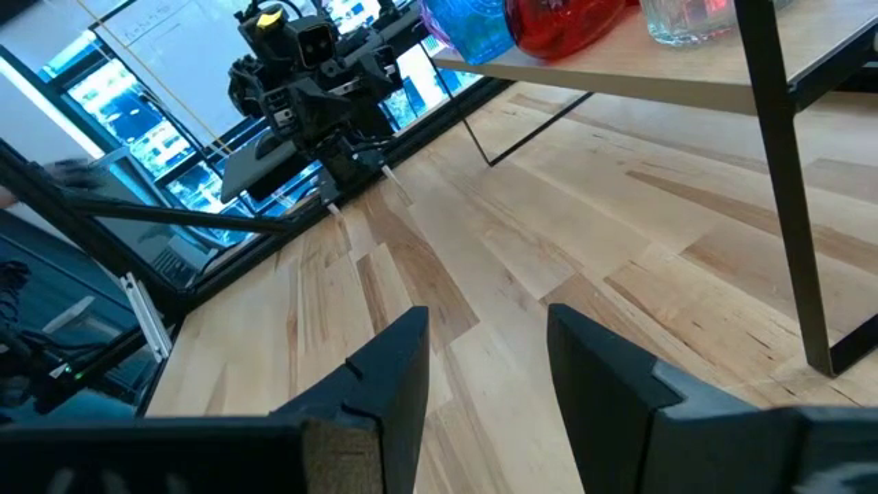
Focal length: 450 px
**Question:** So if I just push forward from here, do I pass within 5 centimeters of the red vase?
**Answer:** nope

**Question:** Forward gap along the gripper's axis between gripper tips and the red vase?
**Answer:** roughly 17.1 centimeters

